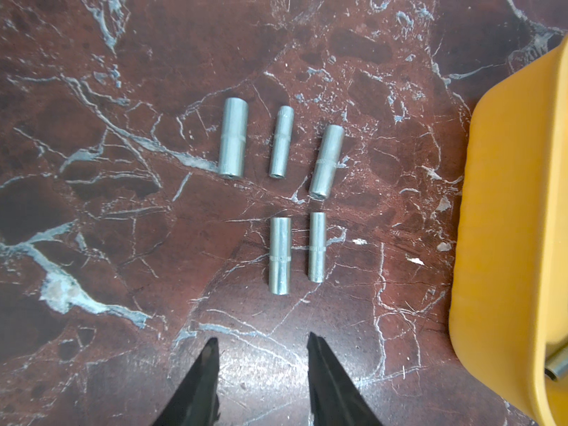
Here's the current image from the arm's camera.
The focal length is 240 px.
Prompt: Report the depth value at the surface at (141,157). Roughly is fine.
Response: 152 mm

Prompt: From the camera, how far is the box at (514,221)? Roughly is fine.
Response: 158 mm

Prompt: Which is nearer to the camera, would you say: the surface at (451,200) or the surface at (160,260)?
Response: the surface at (160,260)

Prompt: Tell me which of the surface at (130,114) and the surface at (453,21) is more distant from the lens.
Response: the surface at (453,21)

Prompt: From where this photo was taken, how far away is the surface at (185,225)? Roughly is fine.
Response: 156 mm

